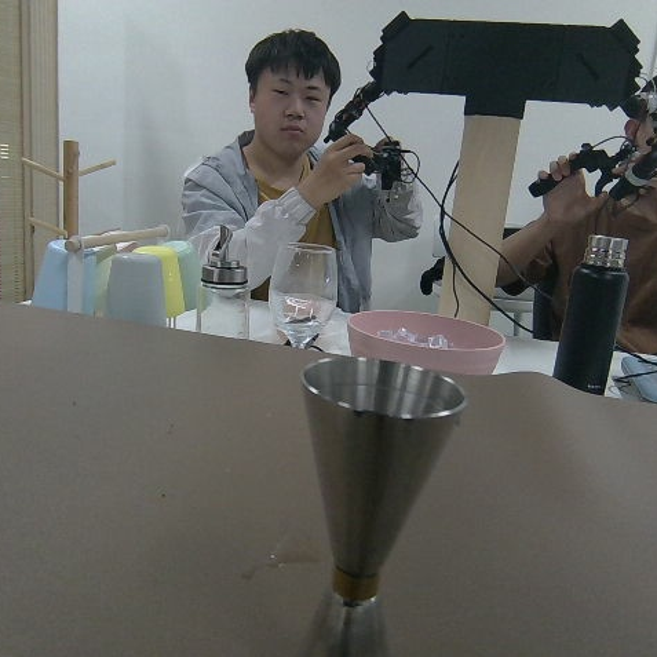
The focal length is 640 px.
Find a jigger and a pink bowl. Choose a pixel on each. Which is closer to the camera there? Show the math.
Jigger: at (383, 416), depth ≈ 16.1 cm
Pink bowl: at (474, 357), depth ≈ 72.3 cm
Depths: 16.1 < 72.3
Closer to the camera: jigger
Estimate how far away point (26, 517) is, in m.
0.31
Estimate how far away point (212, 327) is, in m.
0.70
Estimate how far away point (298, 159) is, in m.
1.38
